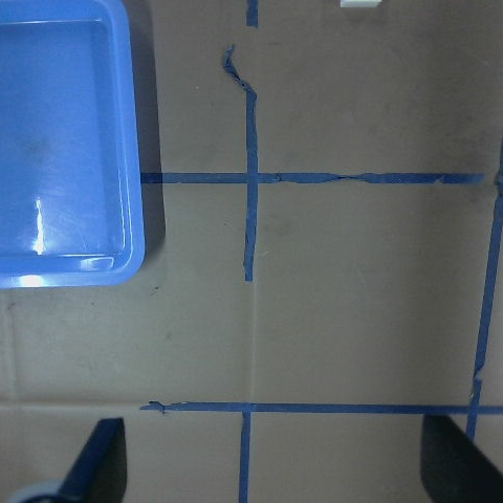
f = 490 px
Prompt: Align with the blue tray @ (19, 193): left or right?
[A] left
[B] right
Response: [A]

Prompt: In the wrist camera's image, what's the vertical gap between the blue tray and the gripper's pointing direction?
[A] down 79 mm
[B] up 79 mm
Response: [B]

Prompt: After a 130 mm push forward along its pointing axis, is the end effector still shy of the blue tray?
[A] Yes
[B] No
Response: [A]

